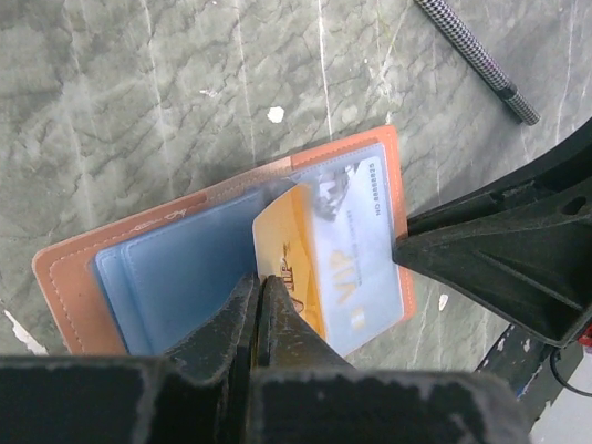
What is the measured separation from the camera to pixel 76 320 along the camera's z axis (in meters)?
0.138

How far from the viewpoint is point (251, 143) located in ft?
0.556

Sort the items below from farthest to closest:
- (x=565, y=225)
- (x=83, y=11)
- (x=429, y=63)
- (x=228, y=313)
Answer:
(x=429, y=63) > (x=565, y=225) > (x=83, y=11) > (x=228, y=313)

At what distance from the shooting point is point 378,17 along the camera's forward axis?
0.200 meters

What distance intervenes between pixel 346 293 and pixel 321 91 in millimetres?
91

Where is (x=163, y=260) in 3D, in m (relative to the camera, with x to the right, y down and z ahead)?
(-0.046, 0.014, 0.149)

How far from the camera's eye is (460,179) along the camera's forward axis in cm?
25.5

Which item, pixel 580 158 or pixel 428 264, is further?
pixel 428 264

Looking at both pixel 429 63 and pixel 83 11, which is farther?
pixel 429 63

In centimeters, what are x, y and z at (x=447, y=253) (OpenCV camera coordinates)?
(6.9, 1.4, 19.8)

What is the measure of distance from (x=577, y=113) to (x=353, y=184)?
0.242 meters

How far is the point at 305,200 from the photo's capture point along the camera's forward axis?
177mm

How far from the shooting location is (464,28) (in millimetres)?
224

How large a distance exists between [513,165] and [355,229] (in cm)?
15.3

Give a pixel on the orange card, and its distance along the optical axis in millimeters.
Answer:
(286, 248), 165 millimeters

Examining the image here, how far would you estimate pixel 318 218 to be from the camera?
18.5cm

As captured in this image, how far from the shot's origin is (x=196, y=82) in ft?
0.502

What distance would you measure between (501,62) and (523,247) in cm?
13.6
